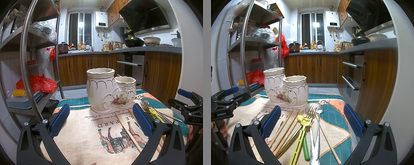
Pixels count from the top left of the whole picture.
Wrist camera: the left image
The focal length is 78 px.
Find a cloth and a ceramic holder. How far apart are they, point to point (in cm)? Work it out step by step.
Cloth: pixel (81, 133), depth: about 16.2 cm
Ceramic holder: pixel (110, 90), depth: about 21.2 cm
Offset in the image plane: about 13.0 cm
Depth offset = 21.2 - 16.2 = 5.0 cm
Distance = sqrt(offset in the image plane^2 + depth offset^2) = sqrt(13.0^2 + 5.0^2) = 13.9 cm
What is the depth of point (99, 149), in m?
0.120
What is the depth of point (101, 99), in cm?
21.1
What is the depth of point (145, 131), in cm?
6.3
